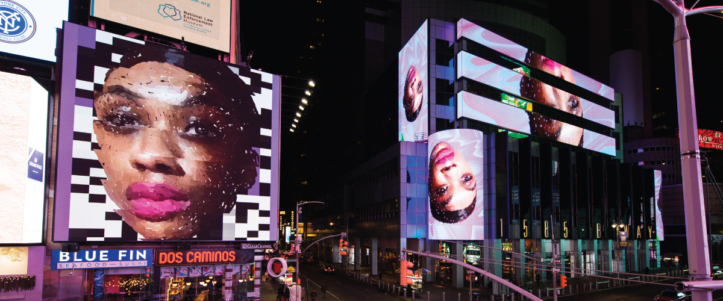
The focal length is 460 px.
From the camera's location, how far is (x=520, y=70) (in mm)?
61875

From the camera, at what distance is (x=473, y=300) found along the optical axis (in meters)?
37.8

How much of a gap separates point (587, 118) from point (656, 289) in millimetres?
28928

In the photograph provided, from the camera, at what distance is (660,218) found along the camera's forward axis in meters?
78.0

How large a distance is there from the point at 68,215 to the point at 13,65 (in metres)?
9.89

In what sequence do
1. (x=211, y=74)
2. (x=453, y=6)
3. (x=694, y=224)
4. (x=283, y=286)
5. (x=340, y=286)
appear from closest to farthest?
1. (x=694, y=224)
2. (x=211, y=74)
3. (x=283, y=286)
4. (x=340, y=286)
5. (x=453, y=6)

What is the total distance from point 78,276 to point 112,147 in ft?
27.2

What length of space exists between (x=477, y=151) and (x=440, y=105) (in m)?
7.77

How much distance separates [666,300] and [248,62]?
38573 millimetres

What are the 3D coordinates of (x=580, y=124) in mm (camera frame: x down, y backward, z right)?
(-4015, -71562, 34337)

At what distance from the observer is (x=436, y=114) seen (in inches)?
2250

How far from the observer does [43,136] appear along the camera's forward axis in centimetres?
2764

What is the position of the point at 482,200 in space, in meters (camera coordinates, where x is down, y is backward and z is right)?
(5.87, -53.28, 14.17)

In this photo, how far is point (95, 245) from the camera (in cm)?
2917

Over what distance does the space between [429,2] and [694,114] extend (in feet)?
226

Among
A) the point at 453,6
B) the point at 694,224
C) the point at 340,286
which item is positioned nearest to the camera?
the point at 694,224

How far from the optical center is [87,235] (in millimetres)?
28438

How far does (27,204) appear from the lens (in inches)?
1045

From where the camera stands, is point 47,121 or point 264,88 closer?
point 47,121

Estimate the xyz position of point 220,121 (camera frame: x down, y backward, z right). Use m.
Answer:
(-2.18, -34.12, -10.52)

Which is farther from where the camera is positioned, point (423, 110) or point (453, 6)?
point (453, 6)

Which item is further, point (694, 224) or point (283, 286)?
point (283, 286)

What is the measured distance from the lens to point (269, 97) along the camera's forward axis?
3700 centimetres
